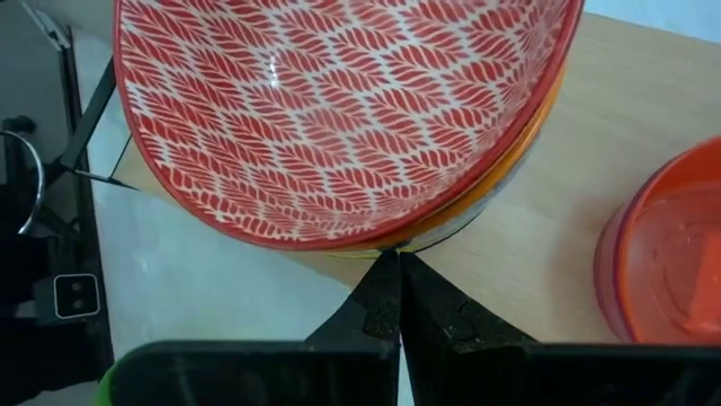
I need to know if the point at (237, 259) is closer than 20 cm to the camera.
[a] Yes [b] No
b
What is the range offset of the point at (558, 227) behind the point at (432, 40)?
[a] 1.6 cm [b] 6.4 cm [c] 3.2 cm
b
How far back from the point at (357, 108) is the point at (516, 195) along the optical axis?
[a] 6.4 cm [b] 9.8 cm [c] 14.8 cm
a
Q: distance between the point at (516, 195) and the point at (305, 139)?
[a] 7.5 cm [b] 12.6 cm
b
